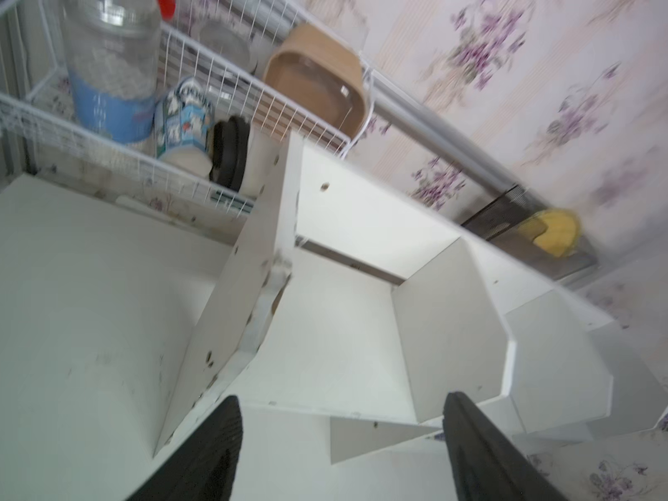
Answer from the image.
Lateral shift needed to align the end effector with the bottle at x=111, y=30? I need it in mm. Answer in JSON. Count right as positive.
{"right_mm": -161}
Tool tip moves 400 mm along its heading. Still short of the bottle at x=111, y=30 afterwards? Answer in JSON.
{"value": false}
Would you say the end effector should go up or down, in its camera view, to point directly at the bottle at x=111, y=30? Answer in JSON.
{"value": "up"}
